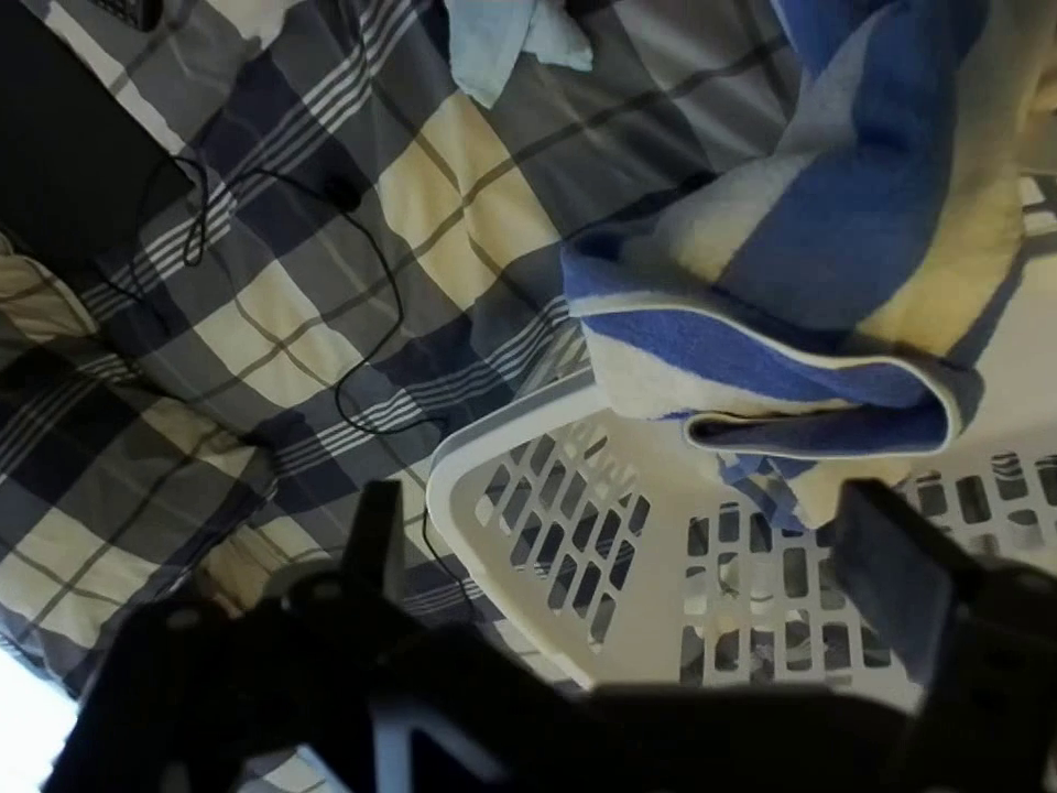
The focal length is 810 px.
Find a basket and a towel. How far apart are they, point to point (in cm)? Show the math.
Basket: at (624, 557), depth ~ 84.5 cm
Towel: at (482, 64), depth ~ 61.4 cm
Difference across the image ~ 44.7 cm
Depth difference = 84.5 - 61.4 = 23.1 cm
Straight-line distance = sqrt(difference across the image**2 + depth difference**2) = sqrt(44.7**2 + 23.1**2) = 50.3 cm
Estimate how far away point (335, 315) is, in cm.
85.2
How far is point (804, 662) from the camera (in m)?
0.734
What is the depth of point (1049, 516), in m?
0.685
